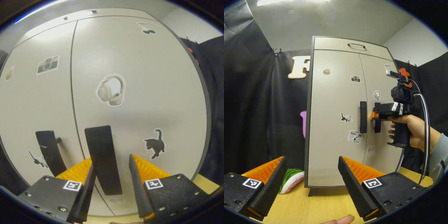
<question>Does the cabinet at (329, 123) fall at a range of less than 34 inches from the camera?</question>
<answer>Yes</answer>
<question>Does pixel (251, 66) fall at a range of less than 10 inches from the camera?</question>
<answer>No</answer>
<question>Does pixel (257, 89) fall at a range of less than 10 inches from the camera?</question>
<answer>No</answer>
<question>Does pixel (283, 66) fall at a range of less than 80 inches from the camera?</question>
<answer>Yes</answer>
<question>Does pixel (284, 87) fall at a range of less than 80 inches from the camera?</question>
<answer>Yes</answer>
